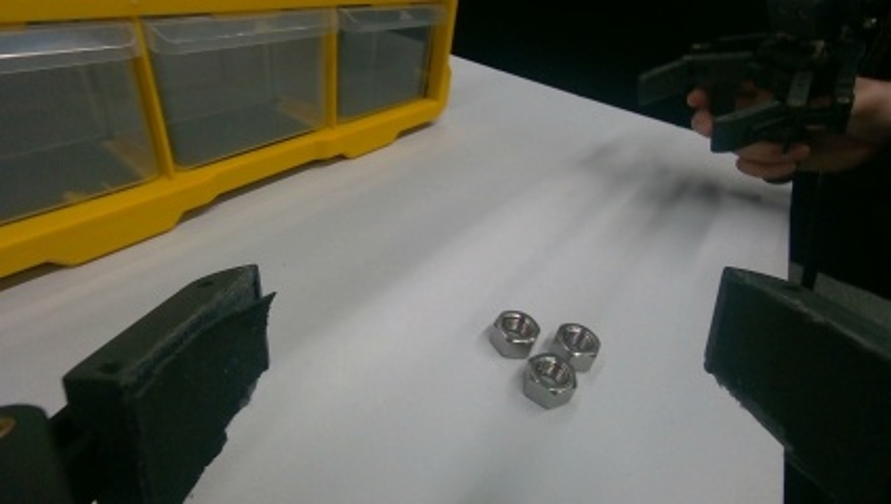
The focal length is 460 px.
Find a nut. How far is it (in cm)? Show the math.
Pixel: (551, 385)
Opposite edges: (549, 353), (549, 408)
Size in the image = 408 - 353 = 55 px
Physical size: about 2.4 cm
Depth = focal length * physical size / size in the image = 460 * 2.4 / 55 = 20.1 cm
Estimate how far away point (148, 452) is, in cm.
5.9
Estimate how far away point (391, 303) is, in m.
0.239
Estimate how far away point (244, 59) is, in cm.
26.2
